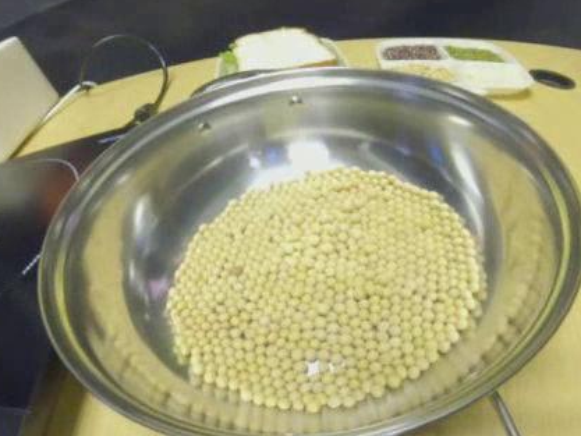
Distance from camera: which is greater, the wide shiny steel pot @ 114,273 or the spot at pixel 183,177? Between the wide shiny steel pot @ 114,273 and the spot at pixel 183,177, the object deeper in the scene is the spot at pixel 183,177.
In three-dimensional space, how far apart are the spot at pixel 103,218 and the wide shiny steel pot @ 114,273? Going straight from the spot at pixel 103,218 to the wide shiny steel pot @ 114,273 covers 4.5 cm.
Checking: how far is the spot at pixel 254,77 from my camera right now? The range from the camera to the spot at pixel 254,77 is 31.1 cm.
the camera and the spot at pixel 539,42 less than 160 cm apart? yes
